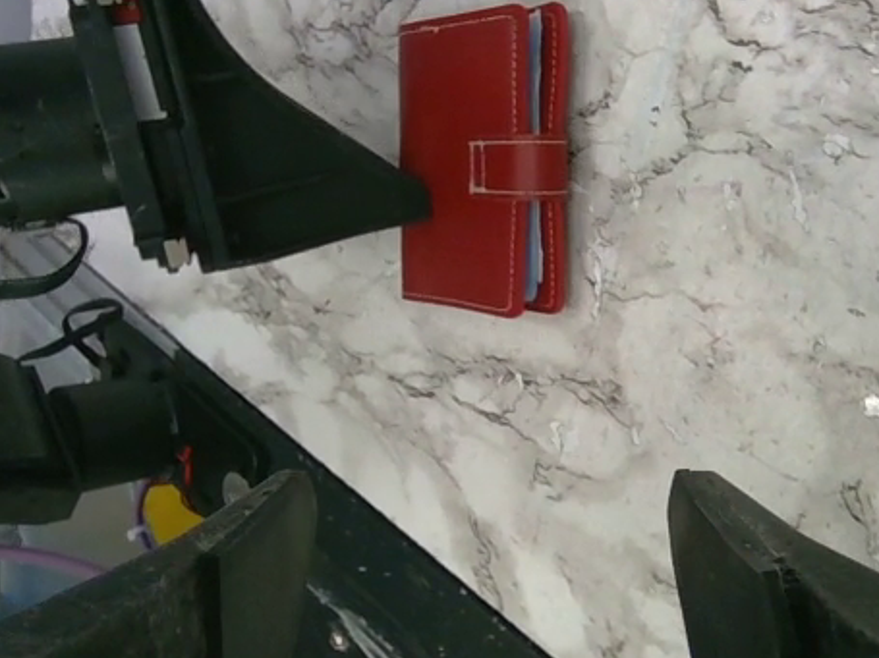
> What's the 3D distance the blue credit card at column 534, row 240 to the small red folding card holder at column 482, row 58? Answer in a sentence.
The small red folding card holder at column 482, row 58 lies at a distance from the blue credit card at column 534, row 240 of about 6.4 cm.
